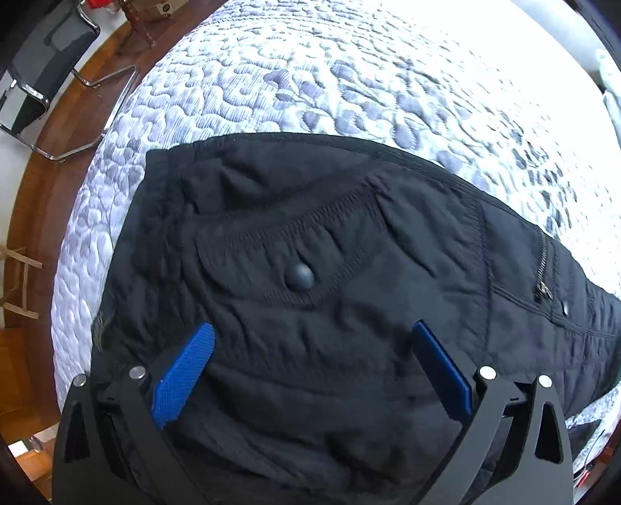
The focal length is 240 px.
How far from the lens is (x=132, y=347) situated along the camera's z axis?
0.340ft

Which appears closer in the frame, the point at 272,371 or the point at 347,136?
the point at 272,371

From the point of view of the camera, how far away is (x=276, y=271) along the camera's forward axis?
0.115 m

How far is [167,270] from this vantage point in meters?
0.113

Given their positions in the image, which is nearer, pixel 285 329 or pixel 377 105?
pixel 285 329

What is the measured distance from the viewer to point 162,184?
0.397 ft

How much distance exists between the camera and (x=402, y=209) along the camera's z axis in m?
0.117

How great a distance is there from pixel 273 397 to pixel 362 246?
86 millimetres

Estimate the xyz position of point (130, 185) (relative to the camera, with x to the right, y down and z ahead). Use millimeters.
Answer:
(-114, -43, 117)

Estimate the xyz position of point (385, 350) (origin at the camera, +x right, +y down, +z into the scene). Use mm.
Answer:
(36, 47, 105)

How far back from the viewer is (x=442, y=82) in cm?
13.7

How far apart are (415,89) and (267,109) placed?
0.108 metres

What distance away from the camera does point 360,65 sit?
135mm

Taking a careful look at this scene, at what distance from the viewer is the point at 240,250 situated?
11.6 cm

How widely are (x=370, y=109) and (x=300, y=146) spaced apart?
0.182 feet

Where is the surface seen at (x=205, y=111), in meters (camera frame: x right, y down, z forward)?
(-0.068, -0.092, 0.126)

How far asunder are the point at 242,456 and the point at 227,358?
0.194 feet

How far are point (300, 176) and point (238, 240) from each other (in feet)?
0.148

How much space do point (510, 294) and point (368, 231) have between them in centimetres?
9.8

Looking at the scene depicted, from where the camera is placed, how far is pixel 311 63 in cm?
13.4

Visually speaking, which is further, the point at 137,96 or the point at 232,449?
the point at 137,96
